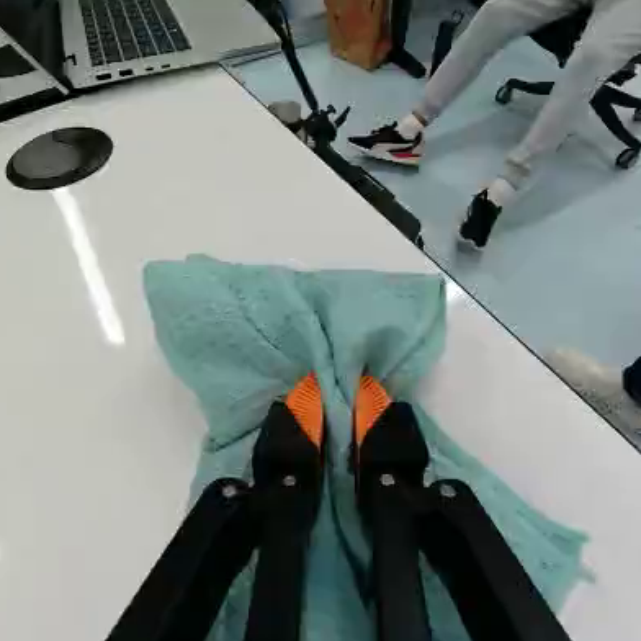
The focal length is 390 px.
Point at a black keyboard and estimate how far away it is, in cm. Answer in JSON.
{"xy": [129, 20], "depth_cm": 45.8}
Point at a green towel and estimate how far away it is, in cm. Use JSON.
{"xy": [242, 331], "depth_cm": 17.0}
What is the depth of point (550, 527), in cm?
16.5
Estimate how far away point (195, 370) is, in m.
0.175
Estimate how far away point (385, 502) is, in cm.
12.0
